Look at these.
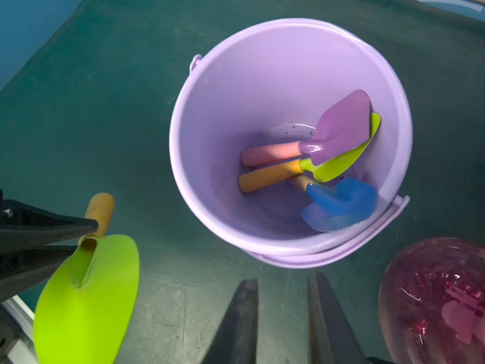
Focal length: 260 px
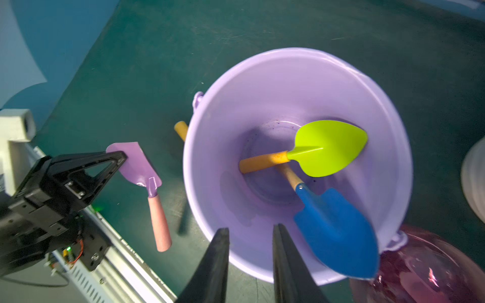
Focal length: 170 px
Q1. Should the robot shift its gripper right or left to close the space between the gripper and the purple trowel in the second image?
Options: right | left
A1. left

